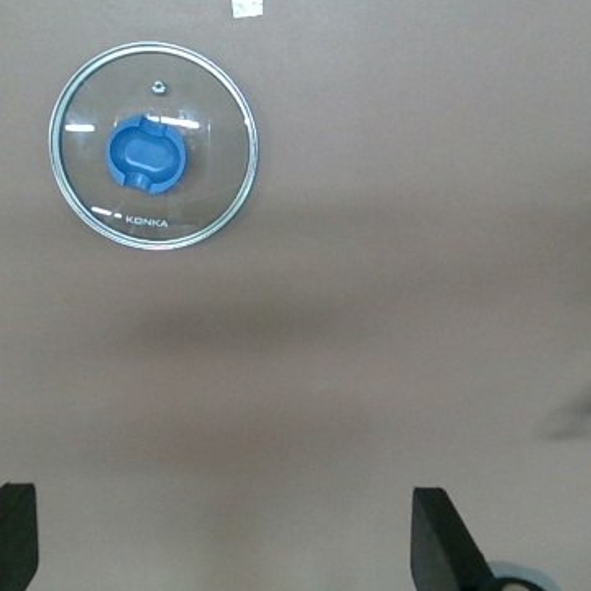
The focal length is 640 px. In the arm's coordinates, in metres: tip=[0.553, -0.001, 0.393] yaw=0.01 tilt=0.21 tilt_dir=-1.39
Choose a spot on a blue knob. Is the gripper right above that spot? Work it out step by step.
Blue knob: pixel (143, 148)
Spot straight below the gripper: (237, 195)
Error right in the image: about -0.072 m
Error up in the image: about 0.046 m
Image right, in the arm's axes = (cos(yaw), sin(yaw)) = (cos(0.01), sin(0.01)) = (1.000, 0.010)
Image up, in the arm's axes = (-sin(yaw), cos(yaw)) = (-0.010, 1.000)
Move = error right * image right + error up * image up = -0.072 * (1.000, 0.010) + 0.046 * (-0.010, 1.000) = (-0.072, 0.045) m
New position = tip + move = (0.553, -0.001) + (-0.072, 0.045) = (0.481, 0.044) m
Length of the move = sqrt((-0.072)^2 + 0.045^2) = 0.085 m
Lined up (within 0.02 m)? 0.085 >= 0.02, so no
